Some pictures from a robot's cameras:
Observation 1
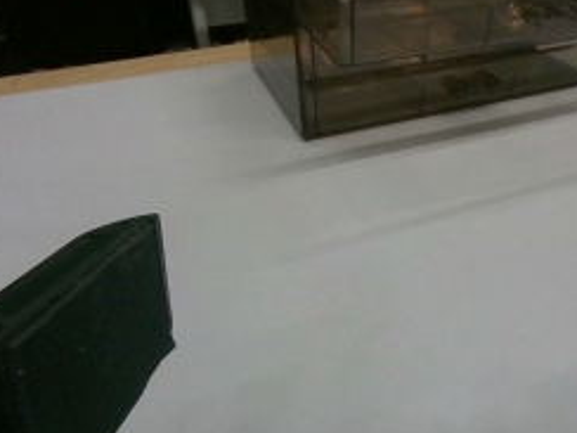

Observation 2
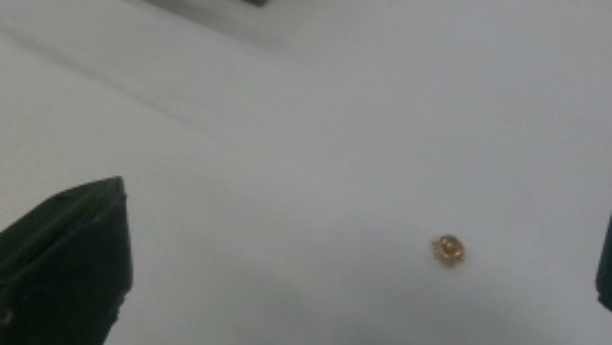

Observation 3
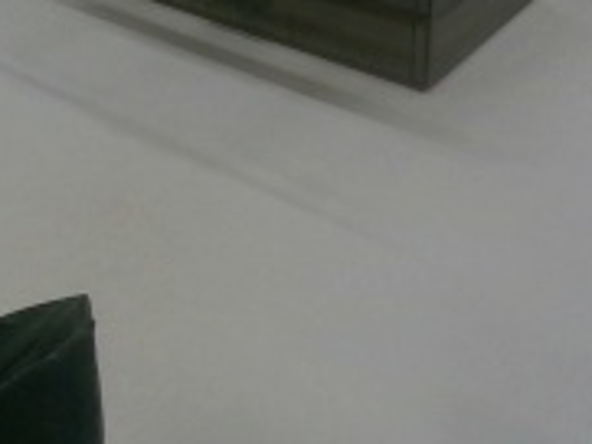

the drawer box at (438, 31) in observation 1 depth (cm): 23.9
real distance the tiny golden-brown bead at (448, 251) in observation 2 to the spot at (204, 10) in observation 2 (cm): 20.8
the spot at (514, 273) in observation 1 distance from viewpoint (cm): 21.8
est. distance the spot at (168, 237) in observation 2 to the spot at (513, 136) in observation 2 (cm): 17.7
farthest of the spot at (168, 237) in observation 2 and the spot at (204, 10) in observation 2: spot at (204, 10) in observation 2
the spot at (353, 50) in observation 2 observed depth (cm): 28.6
